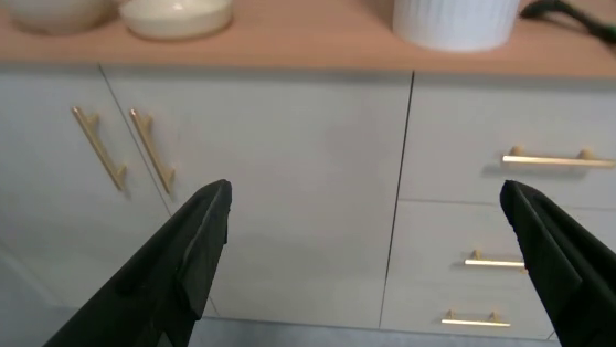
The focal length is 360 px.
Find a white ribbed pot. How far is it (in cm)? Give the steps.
Pixel: (454, 22)
Endpoints: (392, 26), (512, 26)
Size in the image = 512 - 392 = 120 px
True size ~ 12.7 cm
Distance from the camera = focal length * true size / size in the image = 360 * 12.7 / 120 = 38.1 cm
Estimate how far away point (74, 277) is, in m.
0.747
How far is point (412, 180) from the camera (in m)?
0.497
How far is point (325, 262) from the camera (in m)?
0.643
